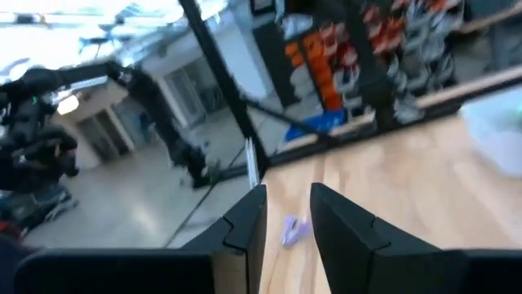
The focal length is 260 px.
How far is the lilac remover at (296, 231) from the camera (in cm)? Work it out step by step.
Physical size ≈ 4.3 cm
Endpoints: (296, 216), (296, 242)
Size in the image = 242 - 216 = 26 px
Distance from the camera = focal length × physical size / size in the image = 260 × 4.3 / 26 = 43.0 cm
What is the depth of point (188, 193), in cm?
334.9
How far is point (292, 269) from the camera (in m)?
0.40
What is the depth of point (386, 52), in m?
2.02
